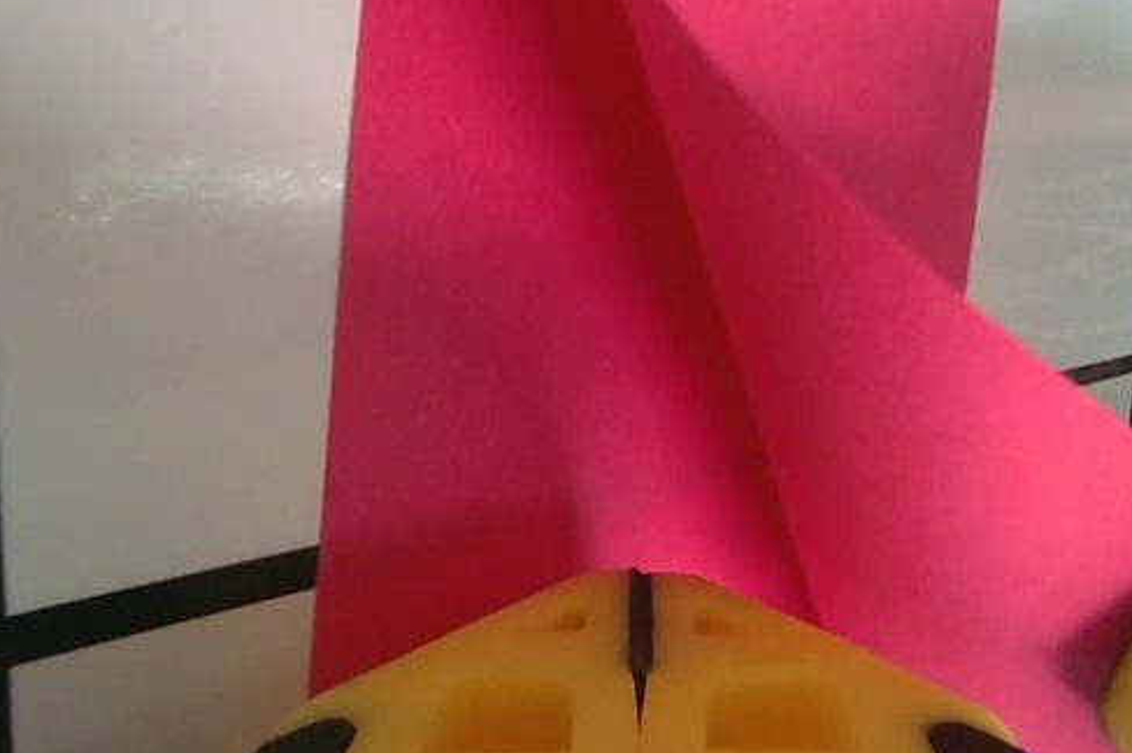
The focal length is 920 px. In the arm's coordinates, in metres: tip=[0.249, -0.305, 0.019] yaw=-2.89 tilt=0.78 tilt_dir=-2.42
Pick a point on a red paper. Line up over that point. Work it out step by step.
Red paper: pixel (661, 331)
Going straight down, the gripper lands at: (578, 583)
Gap right in the image ≈ 0.010 m
Gap up in the image ≈ 0.027 m
Image right, in the arm's axes = (cos(yaw), sin(yaw)) = (cos(-2.89), sin(-2.89)) = (-0.969, -0.249)
Image up, in the arm's axes = (-sin(yaw), cos(yaw)) = (0.249, -0.969)
Move = gap right × image right + gap up × image up = 0.010 × (-0.969, -0.249) + 0.027 × (0.249, -0.969) = (-0.003, -0.029) m
Goal = tip + move = (0.249, -0.305) + (-0.003, -0.029) = (0.246, -0.334) m
Distance to move = √((-0.003)² + (-0.029)²) = 0.029 m
Already lined up (within 0.02 m)? 0.029 ≥ 0.02, so no
